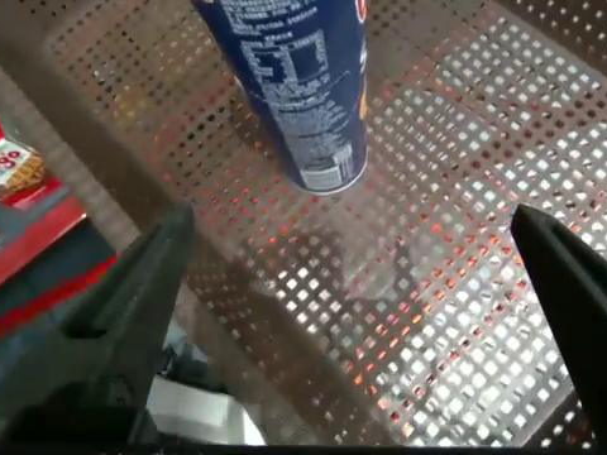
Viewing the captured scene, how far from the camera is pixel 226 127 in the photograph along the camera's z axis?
33.7 centimetres

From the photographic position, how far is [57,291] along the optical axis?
1.085 meters

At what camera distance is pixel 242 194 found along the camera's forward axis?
32.3 cm

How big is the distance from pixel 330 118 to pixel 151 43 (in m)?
0.238

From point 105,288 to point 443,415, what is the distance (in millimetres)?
242

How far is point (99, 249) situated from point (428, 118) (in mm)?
1010

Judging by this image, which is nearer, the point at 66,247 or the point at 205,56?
the point at 205,56

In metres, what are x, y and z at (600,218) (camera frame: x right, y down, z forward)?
(0.207, -0.007, 0.276)

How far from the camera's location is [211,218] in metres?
0.323

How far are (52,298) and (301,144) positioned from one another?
1.088m

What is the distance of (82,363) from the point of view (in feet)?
0.231

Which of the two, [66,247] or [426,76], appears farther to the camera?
[66,247]

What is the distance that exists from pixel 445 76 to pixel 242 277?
222mm

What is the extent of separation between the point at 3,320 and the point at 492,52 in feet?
4.081

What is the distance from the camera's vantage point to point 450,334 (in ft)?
0.896

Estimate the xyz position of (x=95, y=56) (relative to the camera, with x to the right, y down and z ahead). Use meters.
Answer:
(-0.181, -0.150, 0.372)

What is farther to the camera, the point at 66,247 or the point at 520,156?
the point at 66,247

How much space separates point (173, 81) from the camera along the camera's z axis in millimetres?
354

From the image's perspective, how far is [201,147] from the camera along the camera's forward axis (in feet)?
1.111

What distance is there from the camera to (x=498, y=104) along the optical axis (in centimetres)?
30.8

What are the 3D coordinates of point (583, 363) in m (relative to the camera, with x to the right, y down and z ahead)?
(0.059, 0.029, 0.084)
